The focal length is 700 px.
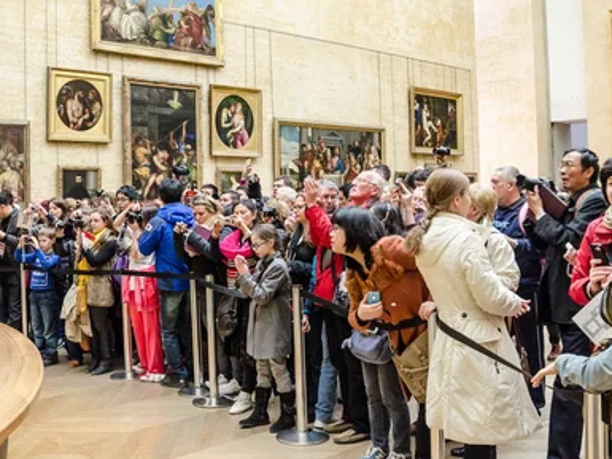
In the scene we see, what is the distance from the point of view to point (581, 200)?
4472 millimetres

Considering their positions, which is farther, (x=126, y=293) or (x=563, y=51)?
(x=563, y=51)

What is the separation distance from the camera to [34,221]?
8797 mm

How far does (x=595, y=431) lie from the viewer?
7.87 ft

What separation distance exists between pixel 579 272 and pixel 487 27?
70.4 ft

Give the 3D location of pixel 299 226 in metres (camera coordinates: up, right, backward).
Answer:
(0.03, -0.05, -5.46)

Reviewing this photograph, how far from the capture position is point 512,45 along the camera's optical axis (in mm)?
22613

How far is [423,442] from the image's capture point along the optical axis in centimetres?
410

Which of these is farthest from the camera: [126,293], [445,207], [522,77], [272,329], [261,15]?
[522,77]

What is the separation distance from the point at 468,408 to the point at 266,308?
2212 millimetres

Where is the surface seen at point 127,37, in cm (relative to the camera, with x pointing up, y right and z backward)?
(376, -348, -1325)

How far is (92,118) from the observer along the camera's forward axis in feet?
41.6

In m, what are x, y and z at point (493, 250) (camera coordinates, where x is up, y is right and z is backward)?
(-0.10, 0.95, -3.61)

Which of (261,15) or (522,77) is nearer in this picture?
(261,15)

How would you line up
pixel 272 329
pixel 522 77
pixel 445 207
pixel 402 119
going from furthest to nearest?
1. pixel 522 77
2. pixel 402 119
3. pixel 272 329
4. pixel 445 207

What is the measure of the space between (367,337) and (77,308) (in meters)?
4.37

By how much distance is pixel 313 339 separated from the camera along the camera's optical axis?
5619 mm

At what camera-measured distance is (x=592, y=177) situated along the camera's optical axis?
4502 mm

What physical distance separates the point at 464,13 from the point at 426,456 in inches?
758

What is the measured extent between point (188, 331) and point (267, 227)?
1993 millimetres

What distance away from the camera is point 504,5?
2284cm

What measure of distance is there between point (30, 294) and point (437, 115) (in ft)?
47.6
